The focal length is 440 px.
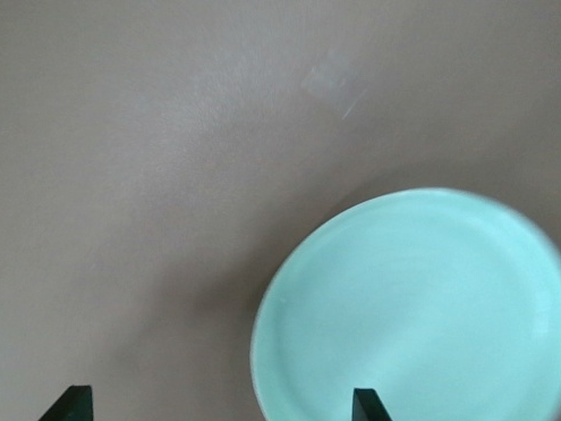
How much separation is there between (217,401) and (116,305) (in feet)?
0.264

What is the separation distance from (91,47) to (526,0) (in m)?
0.222

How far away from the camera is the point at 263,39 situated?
0.750 feet

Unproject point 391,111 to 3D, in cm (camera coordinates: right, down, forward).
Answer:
(5.8, -5.2, 23.9)

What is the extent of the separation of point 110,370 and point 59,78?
162mm

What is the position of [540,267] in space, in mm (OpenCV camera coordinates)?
(142, 31, 248)

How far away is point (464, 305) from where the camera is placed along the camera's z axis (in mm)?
250

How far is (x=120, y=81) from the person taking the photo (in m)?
0.224

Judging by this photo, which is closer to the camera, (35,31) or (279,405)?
(35,31)

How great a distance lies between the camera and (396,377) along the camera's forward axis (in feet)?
0.827

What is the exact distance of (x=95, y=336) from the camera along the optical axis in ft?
0.788

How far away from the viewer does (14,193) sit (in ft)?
0.743

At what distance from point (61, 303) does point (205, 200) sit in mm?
101

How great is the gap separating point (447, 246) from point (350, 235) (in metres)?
0.053

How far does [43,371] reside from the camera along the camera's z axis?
241mm

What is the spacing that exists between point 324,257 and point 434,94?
0.338 feet

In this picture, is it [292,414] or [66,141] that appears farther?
[292,414]

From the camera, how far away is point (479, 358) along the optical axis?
25.5 cm

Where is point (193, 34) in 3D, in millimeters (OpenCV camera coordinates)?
(-45, -89, 225)

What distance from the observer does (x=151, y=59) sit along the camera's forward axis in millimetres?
224

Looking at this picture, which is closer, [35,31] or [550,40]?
[35,31]
